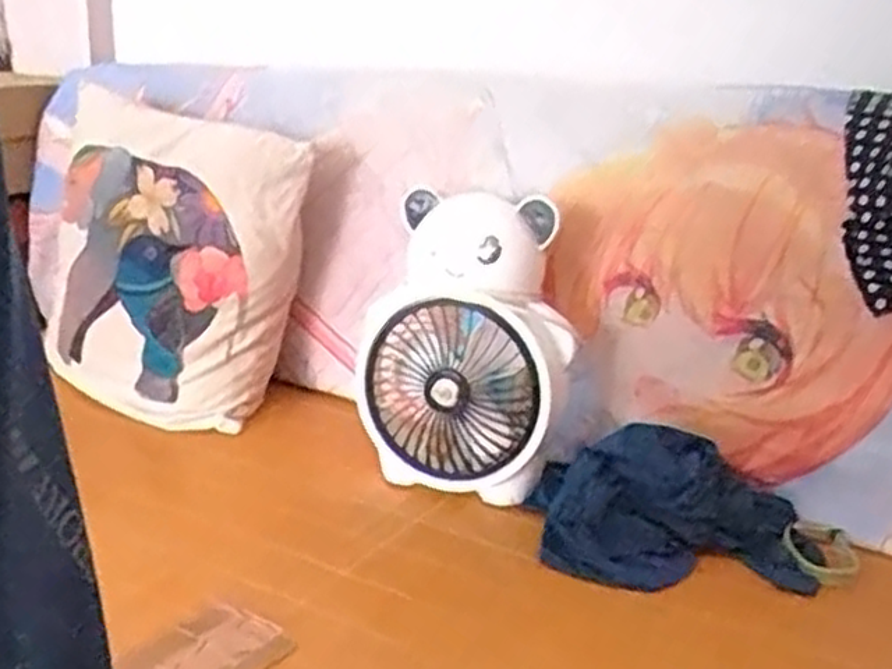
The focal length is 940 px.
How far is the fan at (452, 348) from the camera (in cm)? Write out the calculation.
Endpoints: (489, 193), (489, 505)
Physical size ≈ 32.8 cm
Apparent size = 505 − 193 = 312 px
Distance from the camera = focal length × physical size / apparent size = 940 × 32.8 / 312 = 98.8 cm
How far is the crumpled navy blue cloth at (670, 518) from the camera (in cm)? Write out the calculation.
Endpoints: (525, 504), (796, 510)
Physical size ≈ 26.5 cm
Apparent size = √((796 − 525)² + (510 − 504)²) = 271 px
Distance from the camera = focal length × physical size / apparent size = 940 × 26.5 / 271 = 91.9 cm
